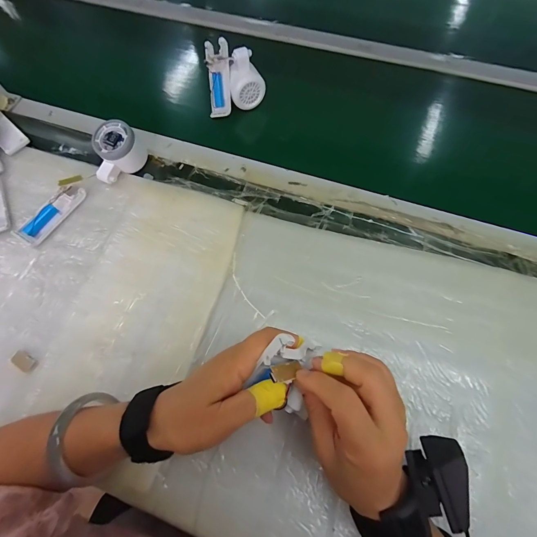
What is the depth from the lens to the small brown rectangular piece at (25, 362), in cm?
34.1
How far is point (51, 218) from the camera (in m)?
0.41
